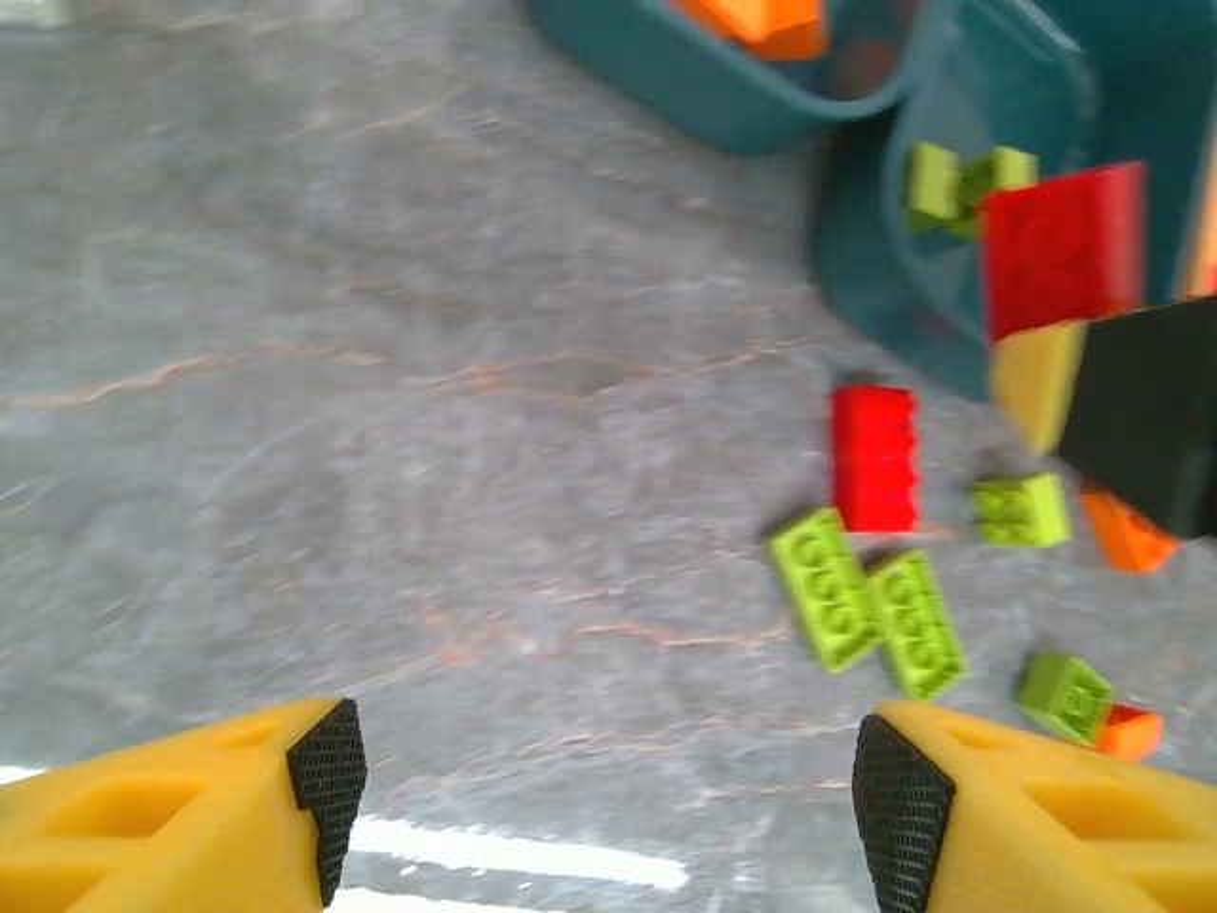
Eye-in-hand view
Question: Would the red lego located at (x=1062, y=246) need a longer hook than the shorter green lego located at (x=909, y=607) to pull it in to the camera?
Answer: No.

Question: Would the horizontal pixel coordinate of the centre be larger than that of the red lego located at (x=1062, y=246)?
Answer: No.

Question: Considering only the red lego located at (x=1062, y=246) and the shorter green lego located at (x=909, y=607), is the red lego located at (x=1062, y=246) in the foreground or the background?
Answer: The foreground.

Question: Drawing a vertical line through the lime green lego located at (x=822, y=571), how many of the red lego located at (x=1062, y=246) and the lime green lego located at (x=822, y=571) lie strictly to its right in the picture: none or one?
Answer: One.

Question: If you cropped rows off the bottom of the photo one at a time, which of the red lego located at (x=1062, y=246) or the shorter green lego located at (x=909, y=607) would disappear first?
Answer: The shorter green lego.

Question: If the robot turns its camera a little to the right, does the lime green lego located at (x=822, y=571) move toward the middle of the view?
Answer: Yes.

